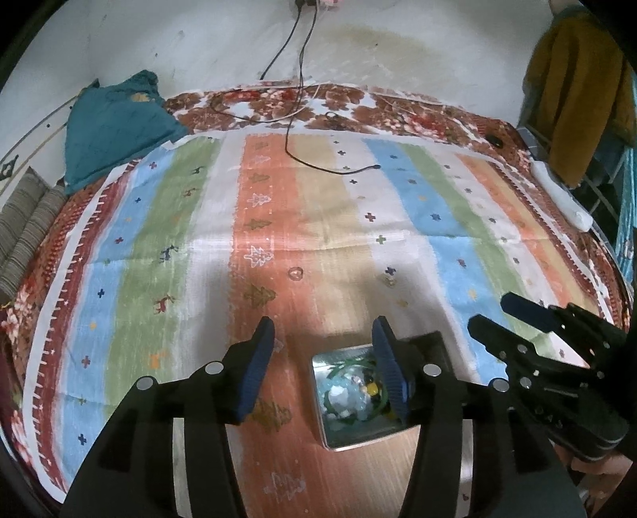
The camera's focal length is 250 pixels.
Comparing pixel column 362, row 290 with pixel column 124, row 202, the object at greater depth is pixel column 124, row 202.
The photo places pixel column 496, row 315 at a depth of 12.7 in.
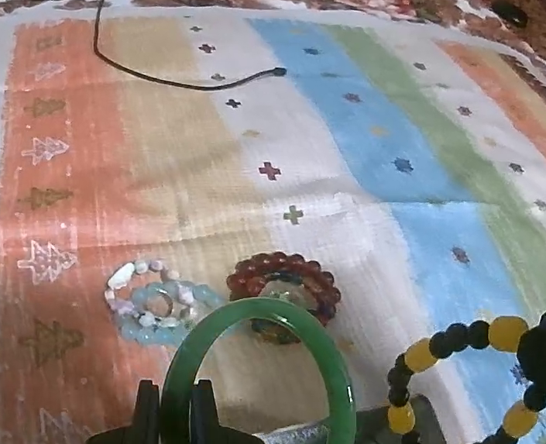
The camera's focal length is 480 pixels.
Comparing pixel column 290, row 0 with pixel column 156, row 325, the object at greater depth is pixel column 290, row 0.
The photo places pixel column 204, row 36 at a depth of 22.8 in.
